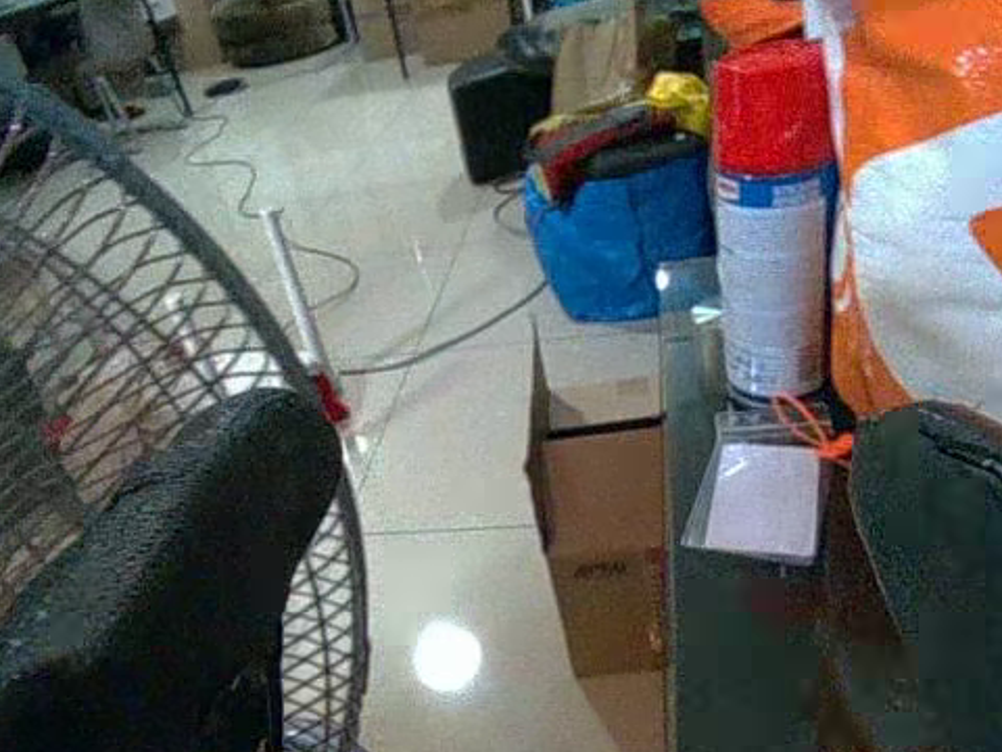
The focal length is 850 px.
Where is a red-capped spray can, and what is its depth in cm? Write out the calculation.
Pixel: (775, 168)
Endpoints: (772, 42), (779, 391)
Span in pixels = √((779 - 772)² + (391 - 42)²) = 349 px
Physical span ≈ 19.7 cm
Depth = focal length · physical span / span in pixels = 850 · 19.7 / 349 = 48.0 cm
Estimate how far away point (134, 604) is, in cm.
6.3
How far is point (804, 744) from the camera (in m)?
0.35
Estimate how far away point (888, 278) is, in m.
0.36
